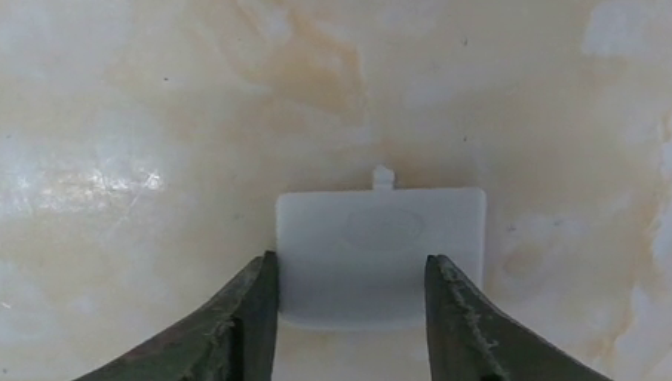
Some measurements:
the surface at x=129, y=309 distance to camera = 0.153m
the surface at x=73, y=209 camera distance = 0.143m
the surface at x=521, y=143 / the surface at x=129, y=309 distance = 0.100m
the surface at x=376, y=160 ↔ the surface at x=227, y=240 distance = 0.039m
depth reading for the surface at x=592, y=125 = 0.148m
straight-line distance the surface at x=549, y=304 to the surface at x=73, y=209 = 0.118m
the surface at x=549, y=304 camera range = 0.166m
